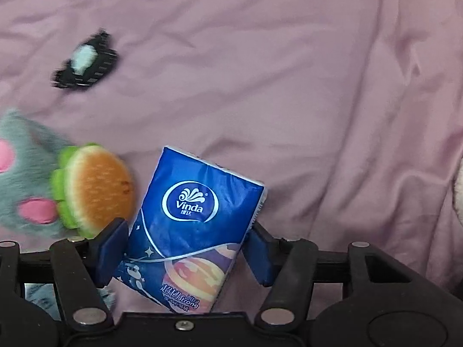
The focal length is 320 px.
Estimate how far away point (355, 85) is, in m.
0.19
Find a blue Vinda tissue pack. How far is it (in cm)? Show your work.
Pixel: (197, 211)
Edge pixels: (137, 215), (236, 255)
Size in pixels = √((236 - 137)² + (255 - 215)²) = 107 px
Actual size ≈ 4.3 cm
Distance = focal length · actual size / size in pixels = 320 · 4.3 / 107 = 12.9 cm
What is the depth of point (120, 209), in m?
0.20
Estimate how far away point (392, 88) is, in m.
0.17
